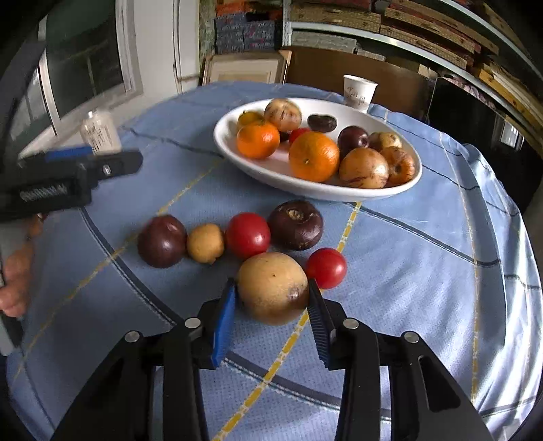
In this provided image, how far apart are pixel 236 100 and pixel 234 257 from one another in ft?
1.347

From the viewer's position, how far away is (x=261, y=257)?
0.122 metres

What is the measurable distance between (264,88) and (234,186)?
1.490 feet

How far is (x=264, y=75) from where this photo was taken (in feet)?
3.423

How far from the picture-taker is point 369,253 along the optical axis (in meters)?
0.156

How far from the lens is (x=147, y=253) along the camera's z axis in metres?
0.124

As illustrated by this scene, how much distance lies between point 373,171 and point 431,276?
105mm

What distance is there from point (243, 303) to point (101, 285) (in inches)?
5.00

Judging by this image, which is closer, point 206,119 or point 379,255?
point 379,255

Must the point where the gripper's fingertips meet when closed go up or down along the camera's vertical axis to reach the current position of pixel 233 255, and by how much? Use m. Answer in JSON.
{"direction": "up", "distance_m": 0.019}

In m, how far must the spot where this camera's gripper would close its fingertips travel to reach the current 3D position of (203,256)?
0.052

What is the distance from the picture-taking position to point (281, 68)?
97.8cm

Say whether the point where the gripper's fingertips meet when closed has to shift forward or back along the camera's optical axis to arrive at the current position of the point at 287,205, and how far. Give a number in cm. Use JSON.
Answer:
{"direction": "forward", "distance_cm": 3.0}

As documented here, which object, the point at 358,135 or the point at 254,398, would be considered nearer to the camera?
the point at 254,398

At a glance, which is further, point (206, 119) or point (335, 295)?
point (206, 119)

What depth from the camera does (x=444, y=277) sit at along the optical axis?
0.138 meters

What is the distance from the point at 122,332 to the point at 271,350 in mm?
105

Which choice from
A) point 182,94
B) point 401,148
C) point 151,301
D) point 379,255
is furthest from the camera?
point 182,94

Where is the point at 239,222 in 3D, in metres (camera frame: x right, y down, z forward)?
(-0.022, -0.006, 0.137)

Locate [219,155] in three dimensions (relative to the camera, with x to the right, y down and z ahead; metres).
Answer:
(-0.066, -0.094, 0.241)

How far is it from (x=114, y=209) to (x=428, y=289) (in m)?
0.318

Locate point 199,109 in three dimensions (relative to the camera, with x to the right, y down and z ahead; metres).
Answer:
(-0.156, -0.259, 0.370)

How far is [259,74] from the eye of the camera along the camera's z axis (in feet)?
3.445

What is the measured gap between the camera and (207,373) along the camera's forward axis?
3.89 inches

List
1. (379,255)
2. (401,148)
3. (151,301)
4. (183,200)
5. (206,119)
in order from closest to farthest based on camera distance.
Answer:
(151,301) → (379,255) → (183,200) → (401,148) → (206,119)

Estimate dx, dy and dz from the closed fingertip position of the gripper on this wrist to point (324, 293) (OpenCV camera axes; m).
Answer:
(0.034, 0.006, 0.007)

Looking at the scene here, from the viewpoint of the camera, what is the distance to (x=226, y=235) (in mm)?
138
